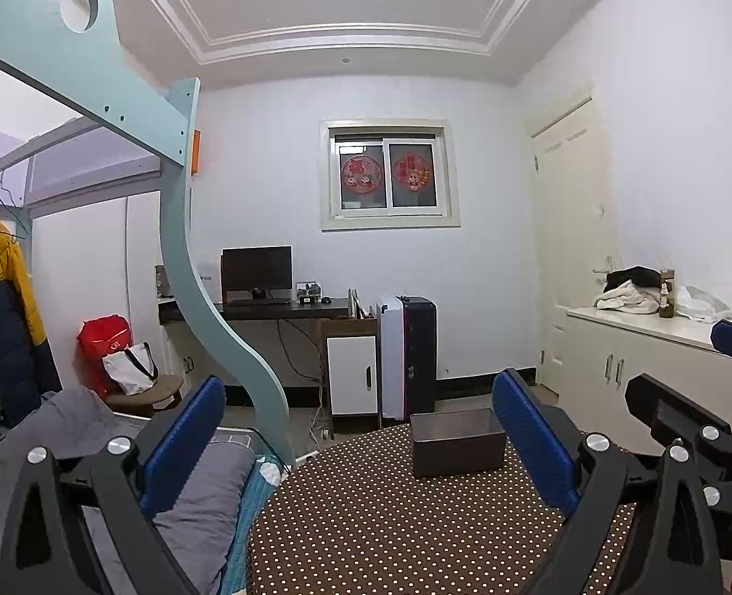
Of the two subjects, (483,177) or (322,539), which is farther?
(483,177)

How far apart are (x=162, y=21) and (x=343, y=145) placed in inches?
64.76

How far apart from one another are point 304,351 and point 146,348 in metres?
1.163

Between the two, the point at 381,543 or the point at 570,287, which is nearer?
the point at 381,543

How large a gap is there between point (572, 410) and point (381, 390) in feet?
3.477

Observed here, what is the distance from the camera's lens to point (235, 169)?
90.23 inches

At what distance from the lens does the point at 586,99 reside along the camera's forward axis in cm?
149.8

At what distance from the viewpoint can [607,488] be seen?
5.2cm

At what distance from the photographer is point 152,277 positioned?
1.762 meters

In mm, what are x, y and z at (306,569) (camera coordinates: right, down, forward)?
(-60, 287, 267)

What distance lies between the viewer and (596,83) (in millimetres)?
1360

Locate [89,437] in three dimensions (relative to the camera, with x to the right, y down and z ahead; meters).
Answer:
(-0.836, 0.446, 0.711)

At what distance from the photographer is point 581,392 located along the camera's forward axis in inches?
50.08

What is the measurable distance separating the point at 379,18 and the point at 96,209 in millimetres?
2141

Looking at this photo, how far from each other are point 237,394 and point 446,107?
2.783m

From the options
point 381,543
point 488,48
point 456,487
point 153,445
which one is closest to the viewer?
point 153,445

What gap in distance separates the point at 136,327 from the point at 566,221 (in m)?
2.914

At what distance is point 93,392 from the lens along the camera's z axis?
88.5cm

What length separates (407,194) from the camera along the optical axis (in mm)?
2466

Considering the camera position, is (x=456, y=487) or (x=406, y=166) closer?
(x=456, y=487)

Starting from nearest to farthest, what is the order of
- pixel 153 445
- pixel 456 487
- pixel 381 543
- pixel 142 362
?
1. pixel 153 445
2. pixel 381 543
3. pixel 456 487
4. pixel 142 362

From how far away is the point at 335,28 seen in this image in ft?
5.790

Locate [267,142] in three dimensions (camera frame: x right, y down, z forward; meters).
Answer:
(-0.739, -1.161, 2.298)
